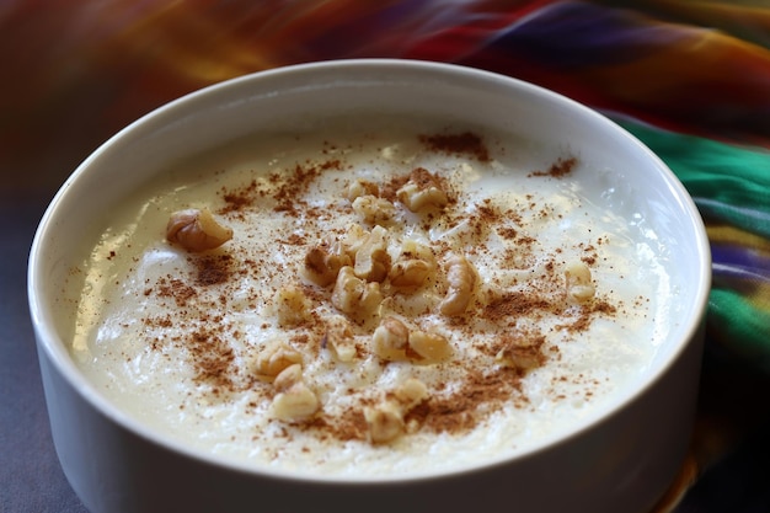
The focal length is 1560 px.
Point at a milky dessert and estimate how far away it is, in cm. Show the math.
Pixel: (367, 299)
Edge pixels: (81, 309), (662, 289)
Span in pixels = √((662 - 81)² + (309 - 289)²) = 581 px
True span ≈ 10.6 cm
Depth = focal length · true span / span in pixels = 1560 · 10.6 / 581 = 28.5 cm
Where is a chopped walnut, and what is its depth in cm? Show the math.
Pixel: (197, 230)
Edge pixels: (166, 225), (231, 236)
Span in pixels = √((231 - 166)² + (236 - 225)²) = 66 px
True span ≈ 1.3 cm
Depth = focal length · true span / span in pixels = 1560 · 1.3 / 66 = 30.7 cm
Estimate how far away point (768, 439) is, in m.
0.29
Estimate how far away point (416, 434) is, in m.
0.25
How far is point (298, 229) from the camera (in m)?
0.31
